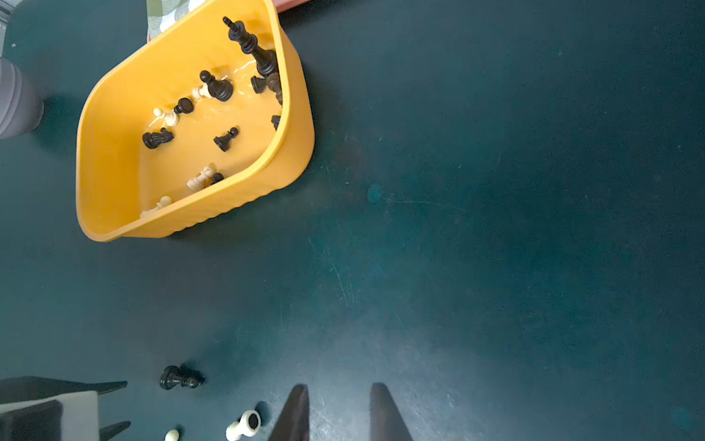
From where this photo was taken, how far away is the spot at x=678, y=68? 21.2 cm
At what distance from the camera does the spot at x=25, y=180 appear? 46.1 cm
Estimate the distance between the camera and the spot at x=235, y=348. 27.9 cm
does the spot at x=154, y=27 sit further than 20 cm away from the lens
Return a boolean. true
What's the depth to the spot at x=371, y=87? 28.2 cm
The spot at x=34, y=49 or the spot at x=471, y=14, which one's closer? the spot at x=471, y=14
